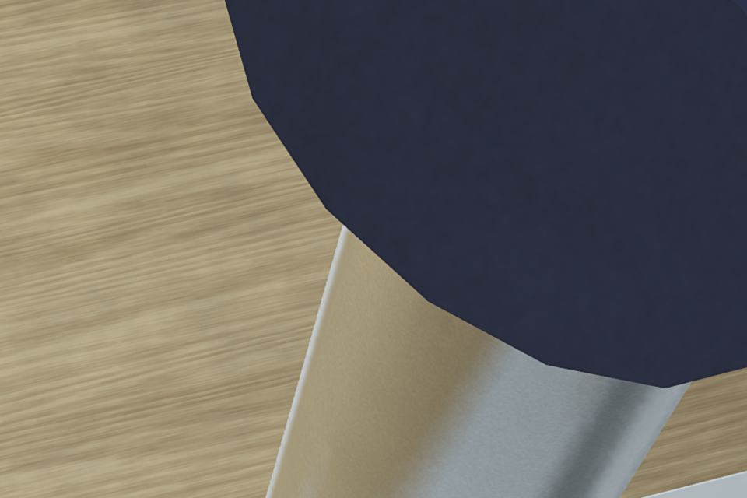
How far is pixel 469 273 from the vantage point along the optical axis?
0.304m

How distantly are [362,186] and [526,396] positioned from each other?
0.067 meters

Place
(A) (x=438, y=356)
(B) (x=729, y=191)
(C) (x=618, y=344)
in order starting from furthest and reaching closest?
(A) (x=438, y=356), (C) (x=618, y=344), (B) (x=729, y=191)

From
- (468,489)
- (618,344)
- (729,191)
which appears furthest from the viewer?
(468,489)

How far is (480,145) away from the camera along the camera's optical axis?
0.926 feet

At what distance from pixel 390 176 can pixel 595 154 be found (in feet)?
0.136

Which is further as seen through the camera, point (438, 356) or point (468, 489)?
point (468, 489)

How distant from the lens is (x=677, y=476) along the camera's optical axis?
1.635 metres

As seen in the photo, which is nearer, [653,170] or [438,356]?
[653,170]

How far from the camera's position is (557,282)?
29.3 centimetres

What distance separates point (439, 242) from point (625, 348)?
0.033 metres

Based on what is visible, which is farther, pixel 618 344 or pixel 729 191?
pixel 618 344

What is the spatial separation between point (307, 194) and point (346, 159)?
1.528 meters

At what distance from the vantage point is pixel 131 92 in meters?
1.913

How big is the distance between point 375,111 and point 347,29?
1.5 cm

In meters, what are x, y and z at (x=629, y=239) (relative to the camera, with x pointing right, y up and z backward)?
(0.035, 0.001, -0.276)

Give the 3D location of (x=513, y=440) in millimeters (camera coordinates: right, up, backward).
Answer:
(26, -35, -368)

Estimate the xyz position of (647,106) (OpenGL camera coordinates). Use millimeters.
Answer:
(35, 18, -256)

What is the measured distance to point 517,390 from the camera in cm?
35.4

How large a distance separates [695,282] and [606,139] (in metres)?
0.025

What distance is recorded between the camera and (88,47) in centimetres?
195.2

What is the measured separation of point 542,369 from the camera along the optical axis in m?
0.346

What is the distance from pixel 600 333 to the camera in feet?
0.968
